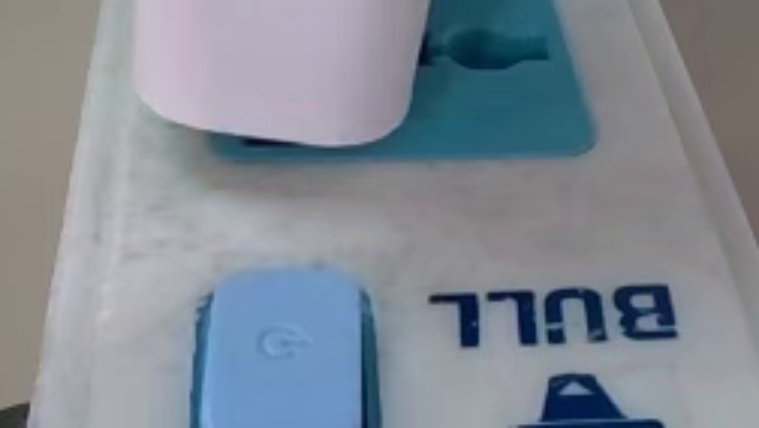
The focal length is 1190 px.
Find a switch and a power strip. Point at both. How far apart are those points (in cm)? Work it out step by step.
Switch: at (275, 384), depth ≈ 7.6 cm
Power strip: at (429, 408), depth ≈ 7.9 cm
Difference across the image ≈ 1.0 cm
Depth difference = 7.9 - 7.6 = 0.3 cm
Straight-line distance = sqrt(difference across the image^2 + depth difference^2) = sqrt(1.0^2 + 0.3^2) = 1.0 cm
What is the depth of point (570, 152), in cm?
9.6
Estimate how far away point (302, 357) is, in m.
0.078
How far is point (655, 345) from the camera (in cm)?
8.2
